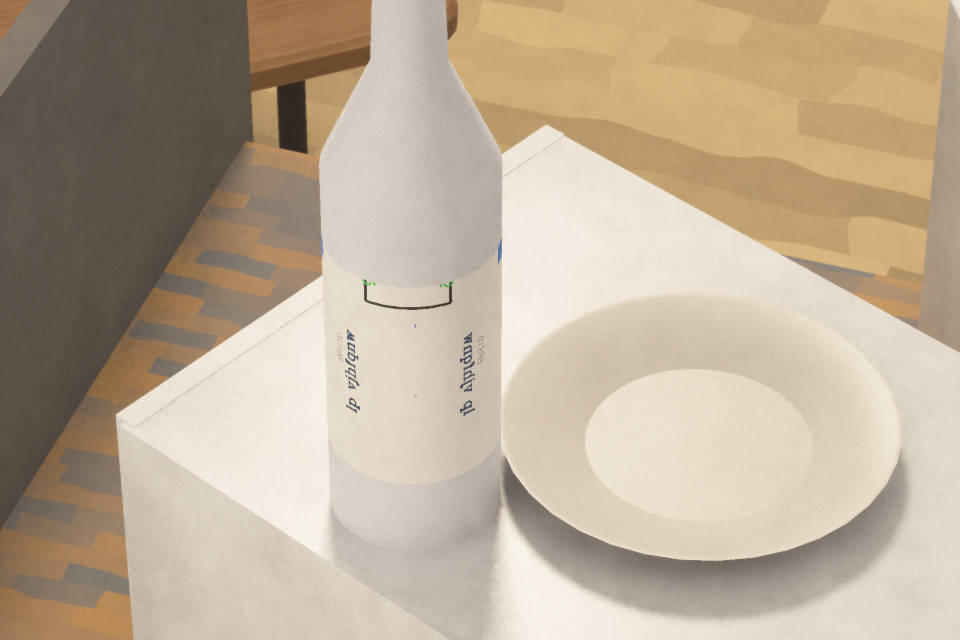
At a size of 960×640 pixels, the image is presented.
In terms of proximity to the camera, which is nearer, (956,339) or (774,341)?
(774,341)

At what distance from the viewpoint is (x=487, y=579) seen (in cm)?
169.9

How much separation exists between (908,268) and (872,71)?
0.315 m

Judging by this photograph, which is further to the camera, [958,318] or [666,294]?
[958,318]

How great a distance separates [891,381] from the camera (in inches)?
70.83

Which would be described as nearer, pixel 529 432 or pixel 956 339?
pixel 529 432

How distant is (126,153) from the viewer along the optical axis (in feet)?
7.251

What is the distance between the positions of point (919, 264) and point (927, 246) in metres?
1.616

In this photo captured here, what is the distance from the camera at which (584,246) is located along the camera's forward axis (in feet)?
6.148

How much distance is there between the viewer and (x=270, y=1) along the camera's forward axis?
3.281 meters

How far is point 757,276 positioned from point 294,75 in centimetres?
141.7

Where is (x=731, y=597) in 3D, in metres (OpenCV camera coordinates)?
(0.109, 0.120, 1.691)

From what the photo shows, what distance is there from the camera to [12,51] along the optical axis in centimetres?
204.2

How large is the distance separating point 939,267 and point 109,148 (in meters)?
0.465

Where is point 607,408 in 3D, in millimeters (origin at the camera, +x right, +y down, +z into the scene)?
(58, 40, 1778)

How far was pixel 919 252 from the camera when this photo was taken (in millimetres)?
3756

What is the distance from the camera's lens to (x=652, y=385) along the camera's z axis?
179.1cm

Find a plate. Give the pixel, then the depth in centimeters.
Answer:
(700, 426), 176.9 centimeters
